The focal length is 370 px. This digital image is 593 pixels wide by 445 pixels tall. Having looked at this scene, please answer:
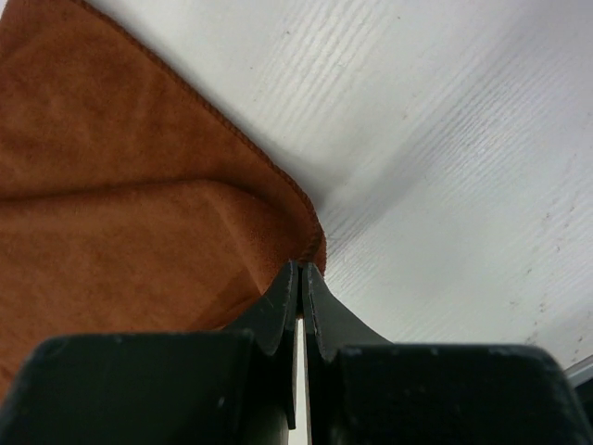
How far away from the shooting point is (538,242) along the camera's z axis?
0.19 metres

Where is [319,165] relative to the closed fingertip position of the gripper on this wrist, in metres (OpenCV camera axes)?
(0.010, -0.052, 0.052)

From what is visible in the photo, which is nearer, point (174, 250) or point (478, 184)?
point (478, 184)

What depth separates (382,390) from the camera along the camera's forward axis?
0.101ft

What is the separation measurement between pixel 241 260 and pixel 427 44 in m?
0.15

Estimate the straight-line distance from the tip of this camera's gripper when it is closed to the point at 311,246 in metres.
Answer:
0.06

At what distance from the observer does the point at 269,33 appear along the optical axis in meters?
0.18

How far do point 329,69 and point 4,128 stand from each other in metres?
0.21

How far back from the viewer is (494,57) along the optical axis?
16.4 cm

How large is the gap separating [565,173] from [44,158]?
299mm

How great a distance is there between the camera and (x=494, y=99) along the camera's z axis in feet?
0.56

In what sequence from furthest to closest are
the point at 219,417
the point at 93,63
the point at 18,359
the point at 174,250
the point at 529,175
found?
the point at 18,359 > the point at 174,250 > the point at 93,63 > the point at 529,175 > the point at 219,417

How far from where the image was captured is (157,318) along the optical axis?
0.869 ft

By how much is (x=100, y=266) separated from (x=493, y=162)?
257mm

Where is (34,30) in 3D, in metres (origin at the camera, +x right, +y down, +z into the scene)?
(-0.149, -0.110, 0.200)

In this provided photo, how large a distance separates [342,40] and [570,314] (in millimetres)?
195

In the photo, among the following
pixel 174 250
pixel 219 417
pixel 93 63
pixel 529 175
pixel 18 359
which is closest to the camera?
pixel 219 417

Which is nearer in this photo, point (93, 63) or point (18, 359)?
point (93, 63)

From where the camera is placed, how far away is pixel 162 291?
25.4cm

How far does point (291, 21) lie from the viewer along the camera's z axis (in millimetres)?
176

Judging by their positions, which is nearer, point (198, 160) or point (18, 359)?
point (198, 160)

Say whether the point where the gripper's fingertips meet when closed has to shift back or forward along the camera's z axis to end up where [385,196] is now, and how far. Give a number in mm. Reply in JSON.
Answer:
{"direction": "forward", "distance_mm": 51}

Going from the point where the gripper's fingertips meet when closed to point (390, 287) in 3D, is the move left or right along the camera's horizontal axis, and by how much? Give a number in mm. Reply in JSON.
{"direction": "right", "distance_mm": 54}

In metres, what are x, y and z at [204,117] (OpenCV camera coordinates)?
(-0.055, -0.062, 0.202)

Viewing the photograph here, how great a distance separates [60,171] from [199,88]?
0.369 ft

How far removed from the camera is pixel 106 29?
0.19 m

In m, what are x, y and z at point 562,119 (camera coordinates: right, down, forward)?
(0.120, -0.051, 0.168)
